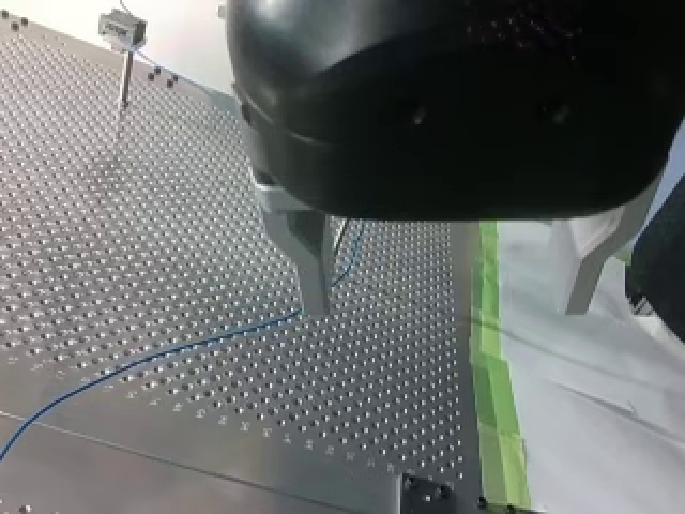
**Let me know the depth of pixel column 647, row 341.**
Pixel column 647, row 341 sits about 96.5 cm away.

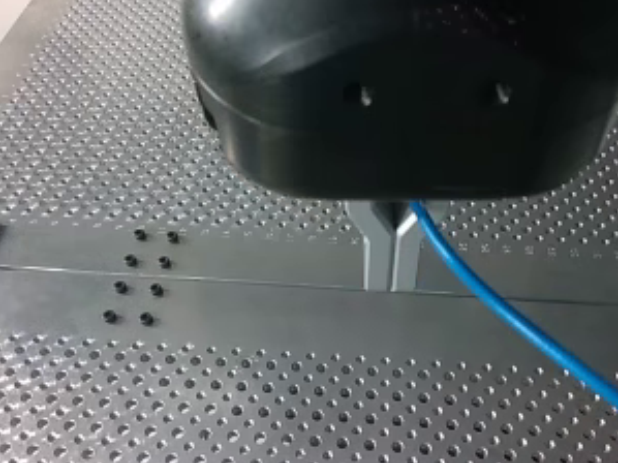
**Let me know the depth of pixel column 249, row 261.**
Pixel column 249, row 261 sits about 56.4 cm away.

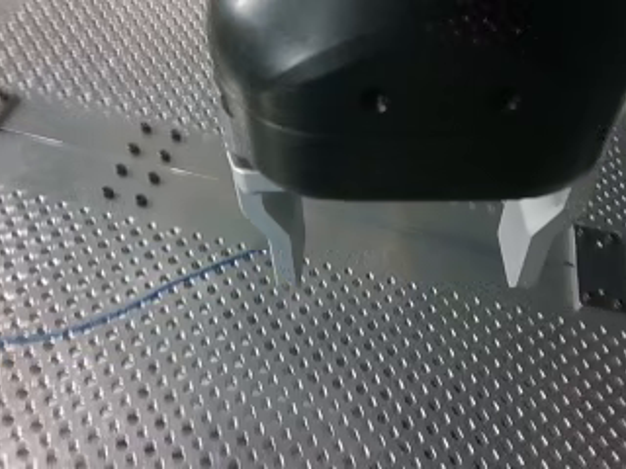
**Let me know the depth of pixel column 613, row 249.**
Pixel column 613, row 249 sits about 58.3 cm away.

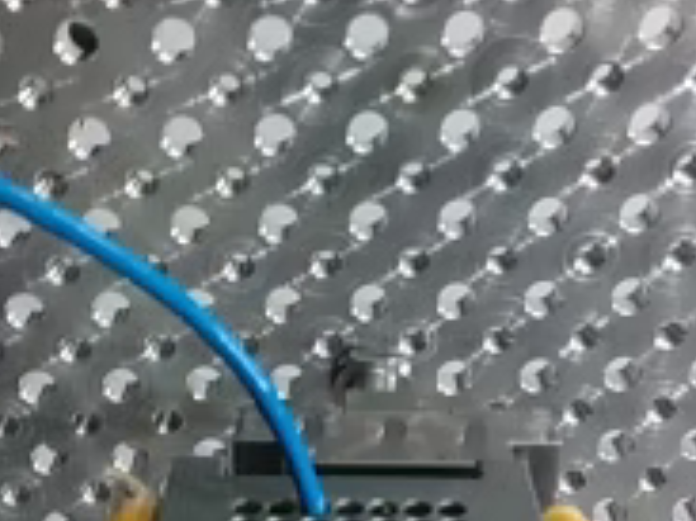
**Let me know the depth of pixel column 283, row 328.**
Pixel column 283, row 328 sits about 26.2 cm away.

